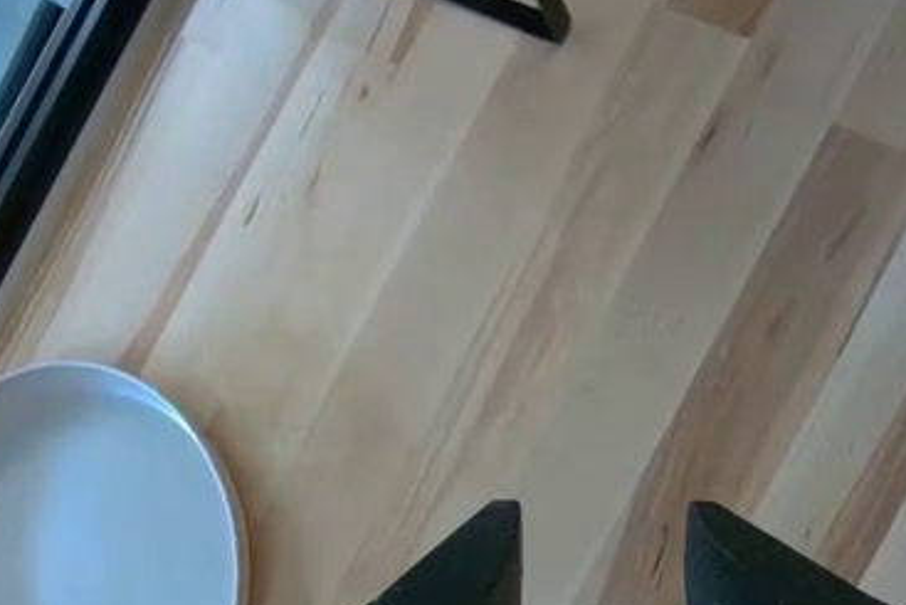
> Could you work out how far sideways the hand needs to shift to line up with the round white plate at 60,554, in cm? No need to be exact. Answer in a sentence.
With respect to the gripper tips, the lateral displacement of the round white plate at 60,554 is 23 centimetres left.
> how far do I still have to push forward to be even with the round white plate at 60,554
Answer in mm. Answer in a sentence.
The approach-axis offset between the TCP and the round white plate at 60,554 is 220 millimetres.
